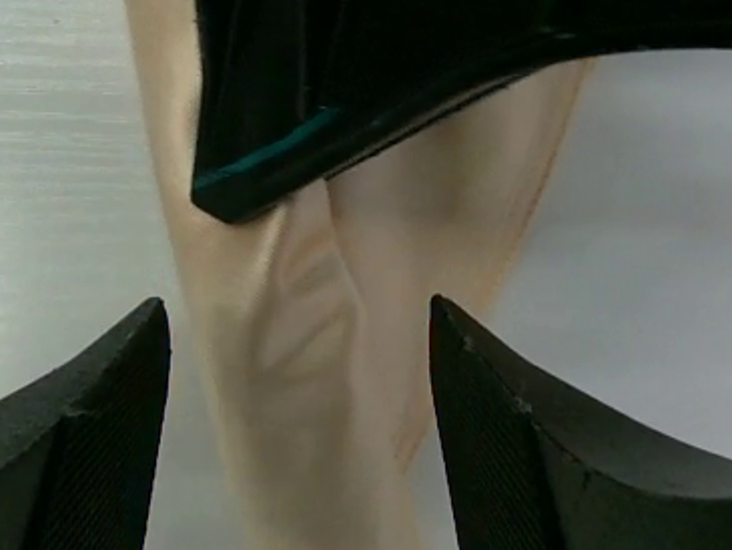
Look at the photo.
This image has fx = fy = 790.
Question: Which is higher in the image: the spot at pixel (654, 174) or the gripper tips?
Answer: The spot at pixel (654, 174)

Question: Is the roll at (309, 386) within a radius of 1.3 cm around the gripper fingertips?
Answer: No

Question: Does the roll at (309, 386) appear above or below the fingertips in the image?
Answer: Below

